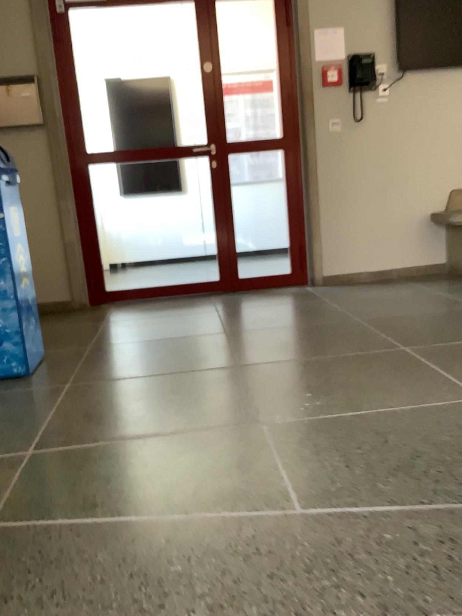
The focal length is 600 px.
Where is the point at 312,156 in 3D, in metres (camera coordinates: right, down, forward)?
(0.60, -1.10, 4.41)

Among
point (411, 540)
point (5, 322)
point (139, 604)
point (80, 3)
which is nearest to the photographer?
point (139, 604)

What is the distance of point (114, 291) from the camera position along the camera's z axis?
4498 millimetres

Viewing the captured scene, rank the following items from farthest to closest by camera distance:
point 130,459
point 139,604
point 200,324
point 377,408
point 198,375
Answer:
point 200,324
point 198,375
point 377,408
point 130,459
point 139,604

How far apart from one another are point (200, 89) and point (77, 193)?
116cm

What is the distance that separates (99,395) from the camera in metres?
2.31

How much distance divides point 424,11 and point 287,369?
322cm

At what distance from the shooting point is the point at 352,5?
4.28 meters

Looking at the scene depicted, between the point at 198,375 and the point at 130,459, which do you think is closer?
the point at 130,459

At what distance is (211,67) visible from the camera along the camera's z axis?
4.34m

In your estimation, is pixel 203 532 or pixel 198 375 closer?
pixel 203 532

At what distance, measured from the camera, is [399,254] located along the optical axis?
15.1ft

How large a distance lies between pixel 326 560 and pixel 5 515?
0.80 metres

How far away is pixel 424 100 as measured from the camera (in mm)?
4430

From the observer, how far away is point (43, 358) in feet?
9.56

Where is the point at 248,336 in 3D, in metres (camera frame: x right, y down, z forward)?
(0.09, 0.14, 3.03)

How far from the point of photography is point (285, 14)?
429 cm

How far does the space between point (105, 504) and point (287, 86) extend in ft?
12.0

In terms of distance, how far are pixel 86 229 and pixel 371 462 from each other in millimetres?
3309

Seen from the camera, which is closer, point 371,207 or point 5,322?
point 5,322

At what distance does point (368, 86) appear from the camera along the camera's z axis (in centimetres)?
436

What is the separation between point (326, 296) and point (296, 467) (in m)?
2.45

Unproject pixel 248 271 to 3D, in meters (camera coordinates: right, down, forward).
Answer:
(0.14, -0.29, 4.80)
